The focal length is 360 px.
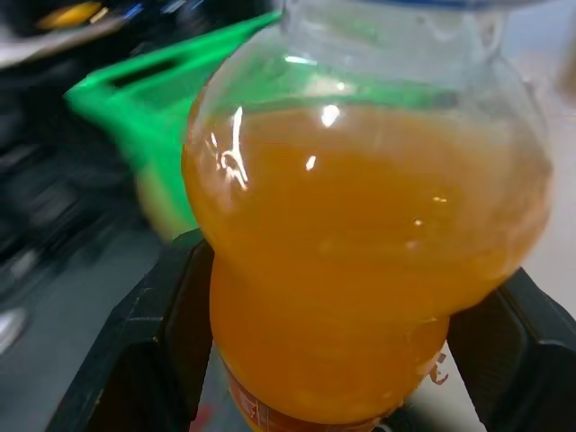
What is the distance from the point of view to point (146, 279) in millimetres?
70

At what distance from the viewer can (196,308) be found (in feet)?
0.234

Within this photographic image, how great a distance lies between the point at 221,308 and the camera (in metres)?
0.075

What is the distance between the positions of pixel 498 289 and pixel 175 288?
6.4cm

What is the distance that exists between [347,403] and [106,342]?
49mm

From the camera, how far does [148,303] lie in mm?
64

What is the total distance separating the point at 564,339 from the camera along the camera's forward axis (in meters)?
0.061

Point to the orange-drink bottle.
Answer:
(361, 262)

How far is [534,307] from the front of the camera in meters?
0.066

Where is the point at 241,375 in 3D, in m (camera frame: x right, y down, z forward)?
(-0.010, 0.035, 0.079)

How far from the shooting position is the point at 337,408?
74mm

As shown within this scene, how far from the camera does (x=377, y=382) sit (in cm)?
7.4

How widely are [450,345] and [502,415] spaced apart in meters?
0.018

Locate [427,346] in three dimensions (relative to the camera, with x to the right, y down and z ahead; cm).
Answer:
(3.0, 2.8, 7.5)
